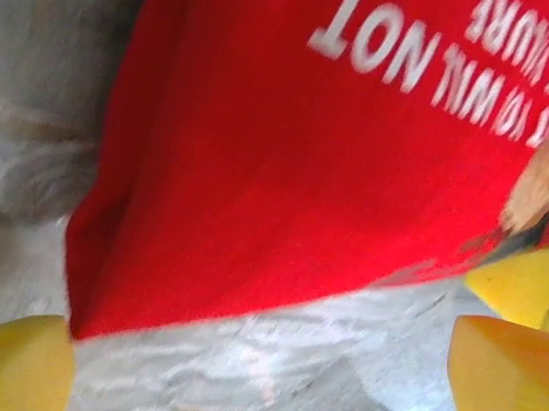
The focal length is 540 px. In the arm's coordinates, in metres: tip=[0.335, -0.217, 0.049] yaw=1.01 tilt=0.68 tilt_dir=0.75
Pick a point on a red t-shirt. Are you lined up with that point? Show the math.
Red t-shirt: pixel (397, 59)
Where the gripper would land, going straight down: (231, 314)
Offset right in the picture ≈ 0.029 m
Offset up in the picture ≈ 0.043 m
Picture right, in the arm's axes = (cos(yaw), sin(yaw)) = (cos(1.01), sin(1.01)) = (0.532, 0.847)
Picture up, in the arm's axes = (-sin(yaw), cos(yaw)) = (-0.847, 0.532)
Move = offset right × picture right + offset up × picture up = 0.029 × (0.532, 0.847) + 0.043 × (-0.847, 0.532) = (-0.021, 0.047) m
Goal = tip + move = (0.335, -0.217) + (-0.021, 0.047) = (0.314, -0.170) m
Length of the move = √((-0.021)² + 0.047²) = 0.051 m
Lined up (within 0.02 m)? 0.051 ≥ 0.02, so no
